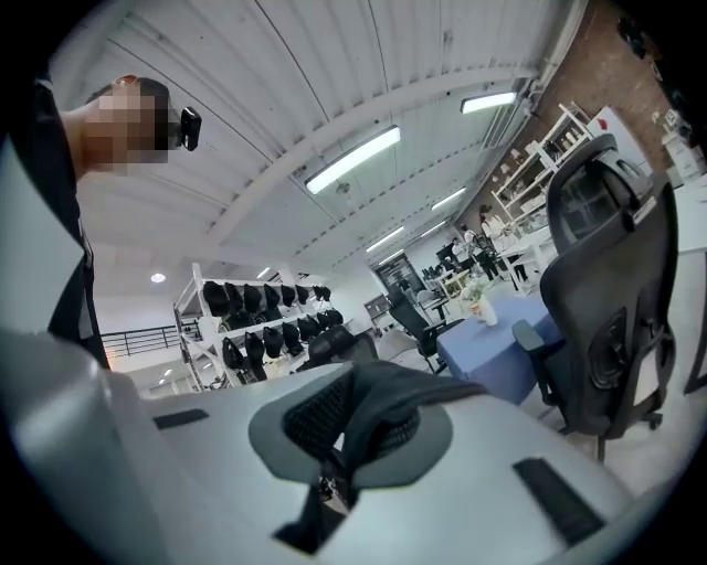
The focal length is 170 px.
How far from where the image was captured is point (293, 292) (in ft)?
6.033

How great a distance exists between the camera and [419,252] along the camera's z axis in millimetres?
4684

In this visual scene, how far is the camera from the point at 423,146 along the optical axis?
7.750ft

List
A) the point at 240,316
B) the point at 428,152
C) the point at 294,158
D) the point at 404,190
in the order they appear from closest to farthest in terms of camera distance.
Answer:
1. the point at 240,316
2. the point at 294,158
3. the point at 428,152
4. the point at 404,190

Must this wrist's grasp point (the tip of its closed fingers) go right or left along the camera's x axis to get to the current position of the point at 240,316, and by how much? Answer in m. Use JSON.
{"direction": "left", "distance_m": 1.017}

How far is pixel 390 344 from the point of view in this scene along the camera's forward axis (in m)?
1.756

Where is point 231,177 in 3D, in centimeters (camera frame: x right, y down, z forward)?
(-135.9, -113.9, 136.7)

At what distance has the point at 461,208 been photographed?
431.5 centimetres

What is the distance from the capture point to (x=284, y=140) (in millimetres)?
1352

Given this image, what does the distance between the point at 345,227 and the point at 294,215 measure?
1440 mm

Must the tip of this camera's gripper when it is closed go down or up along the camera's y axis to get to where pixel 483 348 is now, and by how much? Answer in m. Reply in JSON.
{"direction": "down", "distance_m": 0.293}

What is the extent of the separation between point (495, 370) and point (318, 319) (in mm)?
1933

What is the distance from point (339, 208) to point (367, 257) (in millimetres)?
1972

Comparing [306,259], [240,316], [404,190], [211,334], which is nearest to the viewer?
[211,334]

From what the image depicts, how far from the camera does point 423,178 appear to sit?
3344 mm

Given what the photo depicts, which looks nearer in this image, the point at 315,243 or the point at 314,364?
the point at 314,364

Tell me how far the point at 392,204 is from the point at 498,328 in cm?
381.9

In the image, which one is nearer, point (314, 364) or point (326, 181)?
point (314, 364)

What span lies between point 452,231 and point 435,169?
194.6 centimetres

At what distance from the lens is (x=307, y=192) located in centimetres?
225.0

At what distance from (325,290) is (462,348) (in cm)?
222.1

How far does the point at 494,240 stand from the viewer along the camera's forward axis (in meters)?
2.310

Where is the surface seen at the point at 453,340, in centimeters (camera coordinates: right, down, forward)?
(66.3, 40.2, 102.0)

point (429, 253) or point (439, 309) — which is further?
point (429, 253)

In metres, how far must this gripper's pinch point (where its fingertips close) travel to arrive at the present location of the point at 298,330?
1.749

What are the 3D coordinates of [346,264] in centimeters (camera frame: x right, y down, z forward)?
(-31.3, -51.7, 475.4)

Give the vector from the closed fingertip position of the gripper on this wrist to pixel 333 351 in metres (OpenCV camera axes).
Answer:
(-0.164, 0.439, 1.016)
